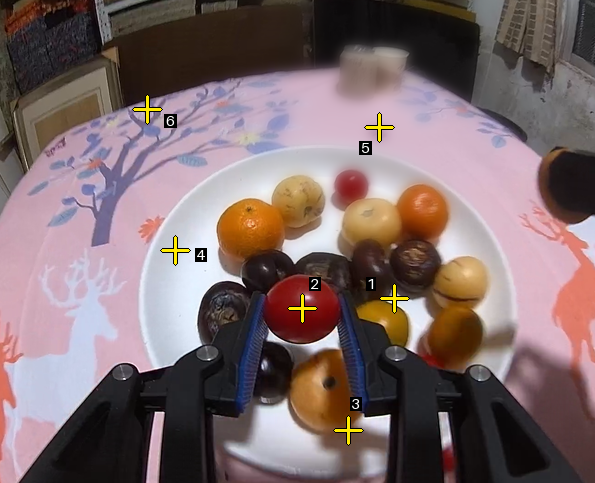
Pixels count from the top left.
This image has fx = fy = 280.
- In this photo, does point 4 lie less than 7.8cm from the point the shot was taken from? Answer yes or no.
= no
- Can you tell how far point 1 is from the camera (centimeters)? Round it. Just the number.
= 19
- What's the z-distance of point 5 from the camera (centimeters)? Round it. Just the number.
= 37
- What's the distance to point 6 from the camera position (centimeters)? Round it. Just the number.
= 43
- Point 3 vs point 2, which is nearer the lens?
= point 2
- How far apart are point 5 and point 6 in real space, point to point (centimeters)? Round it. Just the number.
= 41
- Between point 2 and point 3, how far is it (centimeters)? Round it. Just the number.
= 9
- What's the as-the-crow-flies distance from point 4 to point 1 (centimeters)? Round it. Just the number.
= 16
